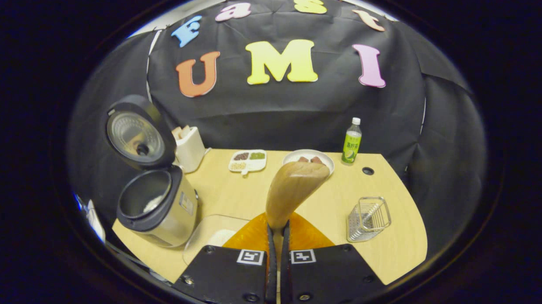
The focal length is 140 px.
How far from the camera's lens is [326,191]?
0.41 metres

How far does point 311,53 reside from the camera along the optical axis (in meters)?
0.51

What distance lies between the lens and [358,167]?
492mm

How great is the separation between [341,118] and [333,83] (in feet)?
0.69

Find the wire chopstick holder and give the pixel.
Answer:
(369, 218)

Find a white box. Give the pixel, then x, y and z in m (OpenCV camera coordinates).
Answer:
[189, 147], at (-0.335, -0.023, 0.506)

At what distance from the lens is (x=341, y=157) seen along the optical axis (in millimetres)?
573

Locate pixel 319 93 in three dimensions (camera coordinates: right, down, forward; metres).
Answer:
(0.236, -0.329, 0.606)

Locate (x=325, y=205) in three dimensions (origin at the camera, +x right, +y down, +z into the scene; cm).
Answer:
(15.9, 17.8, 36.1)

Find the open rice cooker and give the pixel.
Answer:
[155, 204]

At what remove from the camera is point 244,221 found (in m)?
0.33

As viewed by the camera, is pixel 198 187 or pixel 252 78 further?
pixel 252 78

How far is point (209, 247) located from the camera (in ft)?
0.19

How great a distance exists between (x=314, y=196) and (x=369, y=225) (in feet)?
0.68

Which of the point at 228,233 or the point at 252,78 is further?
the point at 252,78

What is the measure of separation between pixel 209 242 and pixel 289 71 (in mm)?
820

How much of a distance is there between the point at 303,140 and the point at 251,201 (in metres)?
0.47

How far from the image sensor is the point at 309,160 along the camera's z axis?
566 millimetres

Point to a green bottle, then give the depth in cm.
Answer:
(352, 147), 47.2 cm

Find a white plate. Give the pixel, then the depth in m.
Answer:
(308, 156), 0.585 m

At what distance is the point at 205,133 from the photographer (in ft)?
2.57

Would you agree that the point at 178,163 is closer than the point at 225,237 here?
No

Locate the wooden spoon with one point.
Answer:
[294, 186]
